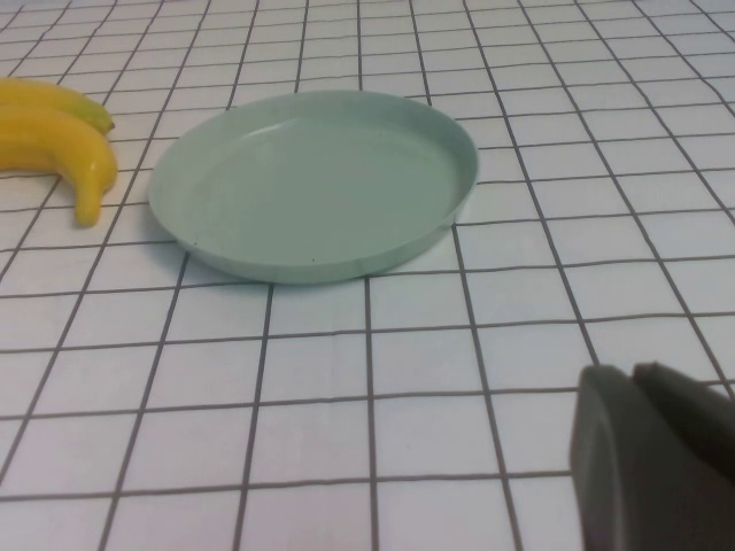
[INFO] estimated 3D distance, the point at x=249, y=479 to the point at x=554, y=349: 0.142 m
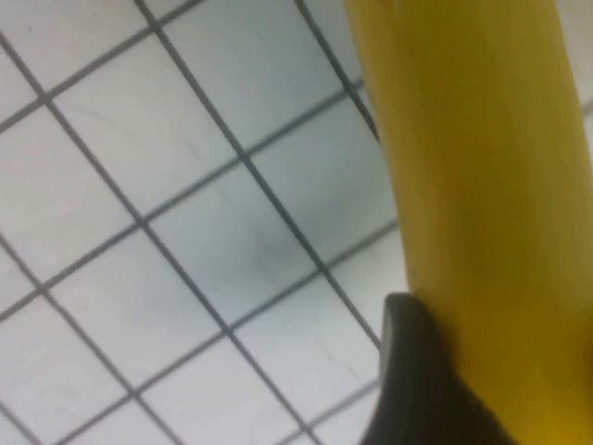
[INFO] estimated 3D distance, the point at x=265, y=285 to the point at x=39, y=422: 0.092 m
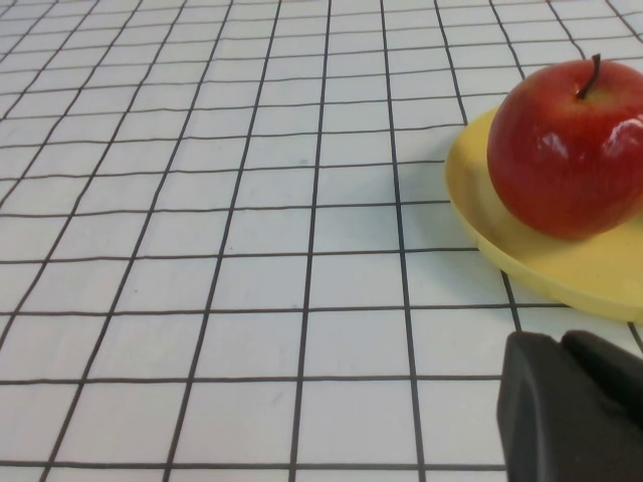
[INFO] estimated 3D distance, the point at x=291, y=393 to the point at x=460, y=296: 0.093 m
